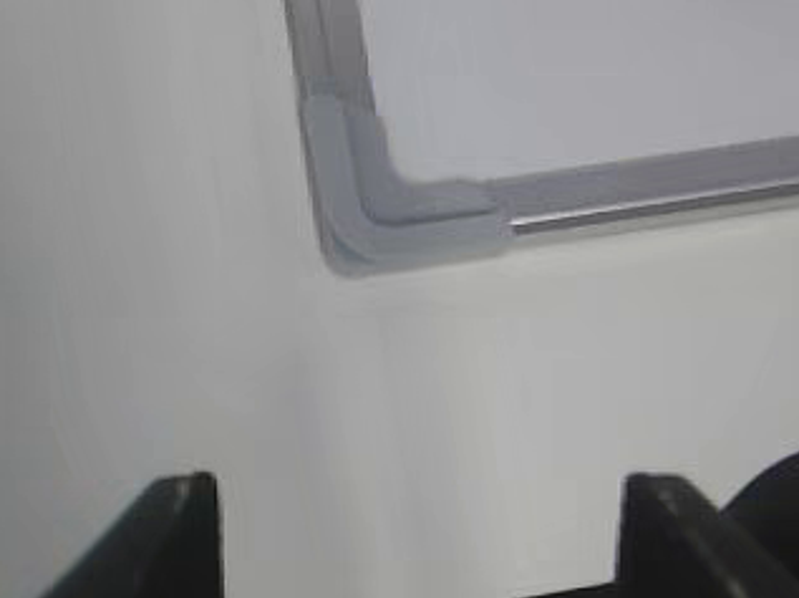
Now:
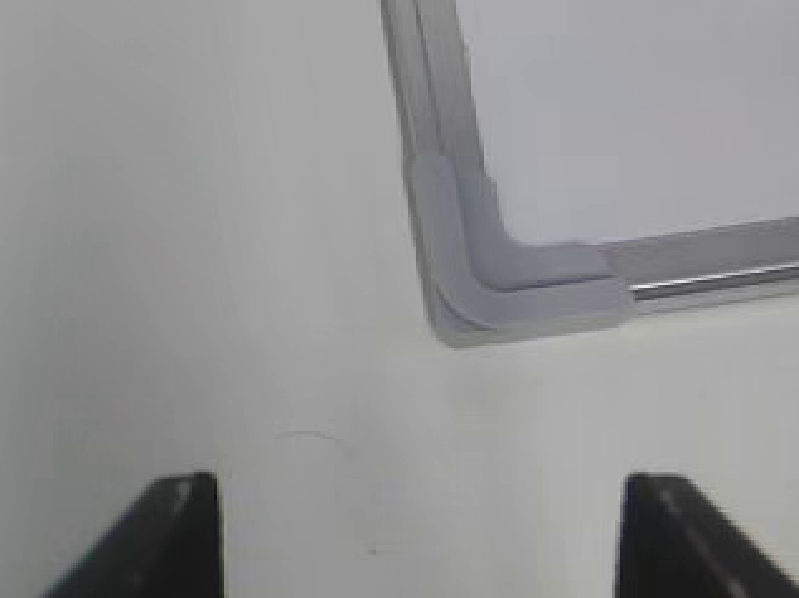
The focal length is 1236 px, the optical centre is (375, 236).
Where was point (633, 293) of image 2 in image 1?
[514, 228]
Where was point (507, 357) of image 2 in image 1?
[396, 289]
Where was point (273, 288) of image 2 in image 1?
[170, 225]
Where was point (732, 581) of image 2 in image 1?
on the gripper
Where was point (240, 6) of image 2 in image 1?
out of view
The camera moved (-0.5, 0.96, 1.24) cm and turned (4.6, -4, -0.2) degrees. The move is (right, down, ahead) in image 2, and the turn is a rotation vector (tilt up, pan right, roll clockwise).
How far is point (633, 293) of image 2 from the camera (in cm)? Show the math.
In image 1: (514, 228)
Lens distortion: small
With the camera's turn undone = (514, 228) rotated by (-4.6, 4, 0.2) degrees = (603, 329)
Shift in y = 329 - 293 = 36 px
Pixels from centre = 329 - 236 = 93 px
Depth = (focal length × move down - pixels from centre × move ahead) / shift = (1236 × 0.96 - 93 × 1.24) / 36 = (1186.56 - 115.32) / 36 = 1071.24 / 36 = 29.8 cm
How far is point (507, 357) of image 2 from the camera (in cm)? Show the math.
In image 1: (396, 289)
Lens distortion: small
With the camera's turn undone = (396, 289) rotated by (-4.6, 4, 0.2) degrees = (483, 390)
Shift in y = 390 - 357 = 33 px
Pixels from centre = 390 - 236 = 154 px
Depth = (focal length × move down - pixels from centre × move ahead) / shift = (1236 × 0.96 - 154 × 1.24) / 33 = (1186.56 - 190.96) / 33 = 995.6 / 33 = 30.2 cm
